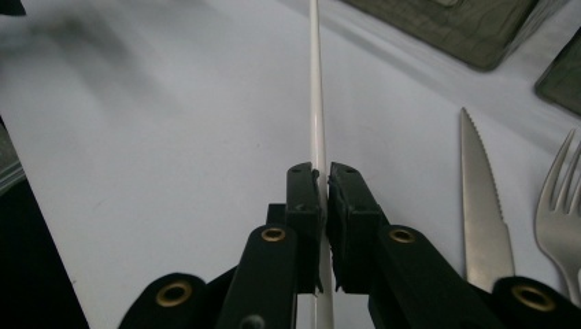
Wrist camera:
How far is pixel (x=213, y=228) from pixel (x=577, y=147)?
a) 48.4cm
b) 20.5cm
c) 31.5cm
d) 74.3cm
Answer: b
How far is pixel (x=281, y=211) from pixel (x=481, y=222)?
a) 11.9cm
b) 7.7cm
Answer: a
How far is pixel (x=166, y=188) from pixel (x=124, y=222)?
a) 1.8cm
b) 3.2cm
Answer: b
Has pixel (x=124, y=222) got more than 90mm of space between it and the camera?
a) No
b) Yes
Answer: b
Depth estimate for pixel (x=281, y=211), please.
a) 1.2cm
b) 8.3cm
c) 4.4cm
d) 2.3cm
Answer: b
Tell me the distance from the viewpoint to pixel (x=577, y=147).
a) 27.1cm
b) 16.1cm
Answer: b
